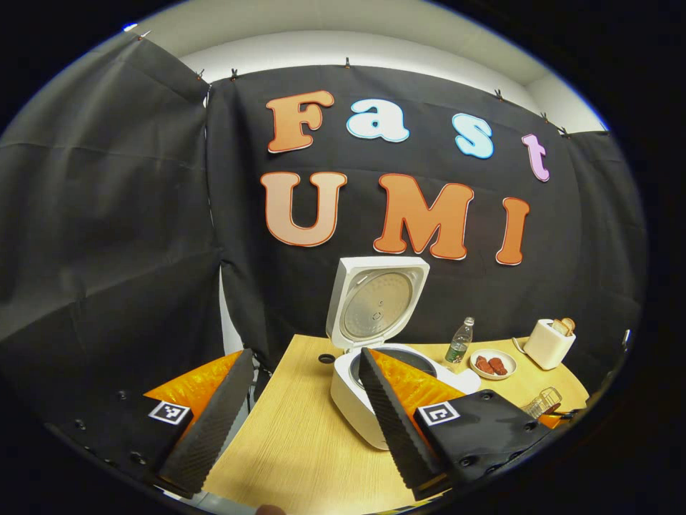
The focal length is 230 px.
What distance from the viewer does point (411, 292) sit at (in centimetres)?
53.1

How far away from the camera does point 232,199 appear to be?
0.822m

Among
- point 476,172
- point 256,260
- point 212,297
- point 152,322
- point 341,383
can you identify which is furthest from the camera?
point 256,260

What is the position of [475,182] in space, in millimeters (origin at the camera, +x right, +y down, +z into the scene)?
(522, -320, 727)

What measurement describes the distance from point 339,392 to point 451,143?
3.195ft

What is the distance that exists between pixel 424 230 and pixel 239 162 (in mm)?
791

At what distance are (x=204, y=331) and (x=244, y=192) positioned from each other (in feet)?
2.198

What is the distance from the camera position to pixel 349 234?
0.810 metres

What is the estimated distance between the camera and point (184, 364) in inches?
23.43

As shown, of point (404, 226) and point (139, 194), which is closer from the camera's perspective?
point (139, 194)

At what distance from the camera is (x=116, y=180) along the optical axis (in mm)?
342

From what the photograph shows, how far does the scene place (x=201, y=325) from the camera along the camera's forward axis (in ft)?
2.374

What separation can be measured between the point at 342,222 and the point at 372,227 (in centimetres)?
10.8

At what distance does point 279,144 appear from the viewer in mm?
755

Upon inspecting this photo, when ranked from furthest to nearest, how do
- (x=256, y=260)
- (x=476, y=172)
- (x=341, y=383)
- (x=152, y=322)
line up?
(x=256, y=260), (x=476, y=172), (x=152, y=322), (x=341, y=383)

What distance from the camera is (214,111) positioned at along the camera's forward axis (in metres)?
0.717

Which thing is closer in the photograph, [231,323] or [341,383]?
[341,383]

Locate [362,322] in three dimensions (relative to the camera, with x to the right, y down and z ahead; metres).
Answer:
(0.048, 0.165, 0.497)

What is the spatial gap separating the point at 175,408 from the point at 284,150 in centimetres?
89.8

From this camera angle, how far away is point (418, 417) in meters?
0.068

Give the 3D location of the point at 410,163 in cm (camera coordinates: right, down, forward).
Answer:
(25.6, -37.8, 73.6)

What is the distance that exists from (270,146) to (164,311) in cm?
77.8
